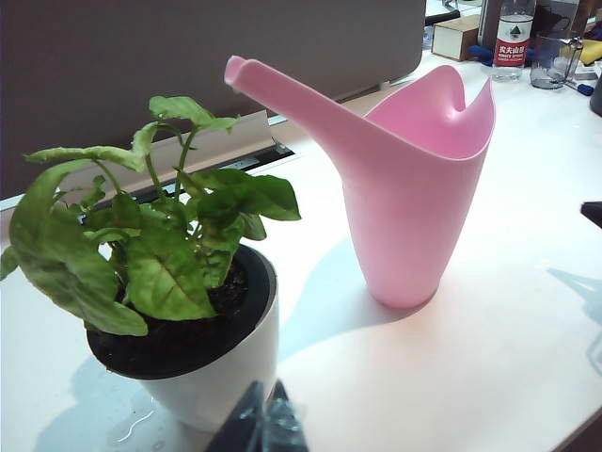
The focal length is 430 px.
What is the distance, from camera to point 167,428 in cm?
37.3

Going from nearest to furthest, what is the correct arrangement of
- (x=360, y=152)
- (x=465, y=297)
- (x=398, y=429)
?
(x=360, y=152) < (x=398, y=429) < (x=465, y=297)

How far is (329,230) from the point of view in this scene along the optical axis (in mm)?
581

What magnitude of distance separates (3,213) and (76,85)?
242mm

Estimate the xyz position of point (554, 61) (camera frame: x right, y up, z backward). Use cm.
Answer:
(50.9, 34.3, -88.8)

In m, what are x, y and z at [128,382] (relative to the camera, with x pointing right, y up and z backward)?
(-0.174, -0.150, -0.414)

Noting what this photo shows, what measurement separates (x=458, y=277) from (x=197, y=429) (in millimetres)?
315

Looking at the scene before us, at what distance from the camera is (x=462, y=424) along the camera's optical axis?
0.355 metres

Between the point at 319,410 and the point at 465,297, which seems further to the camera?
the point at 465,297

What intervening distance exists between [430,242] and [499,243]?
20.4 cm

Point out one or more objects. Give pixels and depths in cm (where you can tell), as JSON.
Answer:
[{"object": "small box", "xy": [457, 36], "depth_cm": 106.2}, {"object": "white pot", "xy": [220, 378], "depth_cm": 29.2}, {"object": "can", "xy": [414, 189], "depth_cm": 31.9}, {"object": "water bottle", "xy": [513, 37]}, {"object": "glass", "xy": [552, 58]}]

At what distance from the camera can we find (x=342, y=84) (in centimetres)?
90.4

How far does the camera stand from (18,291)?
21.01 inches

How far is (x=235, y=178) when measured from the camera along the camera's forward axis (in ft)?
0.884

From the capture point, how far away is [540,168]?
2.165ft

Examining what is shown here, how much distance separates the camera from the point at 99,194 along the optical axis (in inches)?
11.29

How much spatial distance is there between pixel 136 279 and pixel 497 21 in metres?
1.057

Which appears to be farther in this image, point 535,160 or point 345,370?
point 535,160
